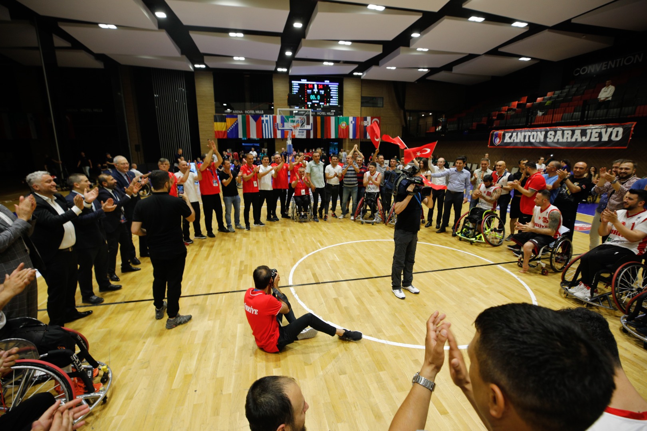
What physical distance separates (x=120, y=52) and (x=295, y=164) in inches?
346

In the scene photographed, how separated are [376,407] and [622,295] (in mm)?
3594

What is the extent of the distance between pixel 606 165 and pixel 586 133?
171 cm

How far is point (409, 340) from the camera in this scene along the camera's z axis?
3031 millimetres

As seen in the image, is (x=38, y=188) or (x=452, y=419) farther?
(x=38, y=188)

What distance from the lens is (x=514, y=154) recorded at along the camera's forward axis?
44.1ft

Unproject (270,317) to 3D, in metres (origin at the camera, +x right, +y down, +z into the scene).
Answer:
(-0.50, 0.96, 2.76)

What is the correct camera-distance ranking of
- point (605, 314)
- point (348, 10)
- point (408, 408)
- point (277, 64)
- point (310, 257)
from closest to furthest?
point (408, 408)
point (605, 314)
point (310, 257)
point (348, 10)
point (277, 64)

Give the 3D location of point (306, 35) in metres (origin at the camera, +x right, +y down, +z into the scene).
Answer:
(-0.58, -6.05, 9.79)

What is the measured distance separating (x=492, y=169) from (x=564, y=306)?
41.4ft

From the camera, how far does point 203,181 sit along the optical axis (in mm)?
6227

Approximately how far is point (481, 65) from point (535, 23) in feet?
17.0

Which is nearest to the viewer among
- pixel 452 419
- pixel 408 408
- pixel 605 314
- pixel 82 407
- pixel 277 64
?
pixel 408 408

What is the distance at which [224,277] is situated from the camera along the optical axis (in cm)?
457

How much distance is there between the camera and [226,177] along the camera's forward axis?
6.69 m

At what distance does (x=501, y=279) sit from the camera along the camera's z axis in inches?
174

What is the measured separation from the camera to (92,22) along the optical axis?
827 cm

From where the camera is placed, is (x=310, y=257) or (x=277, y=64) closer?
(x=310, y=257)

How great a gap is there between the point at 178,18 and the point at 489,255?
34.1 ft

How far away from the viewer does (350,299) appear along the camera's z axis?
3855 mm

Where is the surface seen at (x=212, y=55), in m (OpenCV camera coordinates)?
(-4.67, -6.72, 12.26)

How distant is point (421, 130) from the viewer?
1856 centimetres

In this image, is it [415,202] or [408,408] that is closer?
[408,408]
